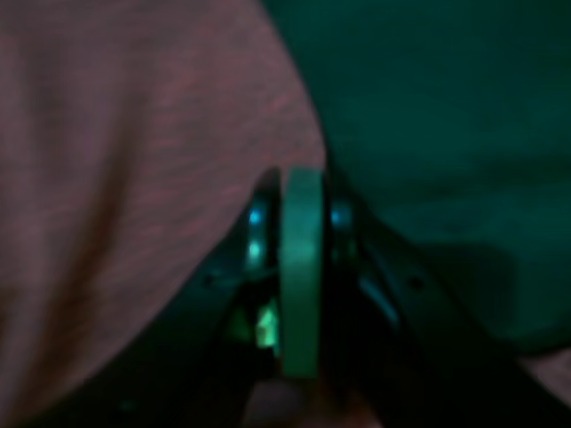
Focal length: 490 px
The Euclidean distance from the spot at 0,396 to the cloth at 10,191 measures 0.063 m.
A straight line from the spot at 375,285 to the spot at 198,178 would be 0.076 m long.
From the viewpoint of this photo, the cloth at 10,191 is 0.147 m away.
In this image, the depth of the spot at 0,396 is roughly 0.150 m.
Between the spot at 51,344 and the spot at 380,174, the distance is 0.109 m.
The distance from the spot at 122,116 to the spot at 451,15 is 0.094 m.
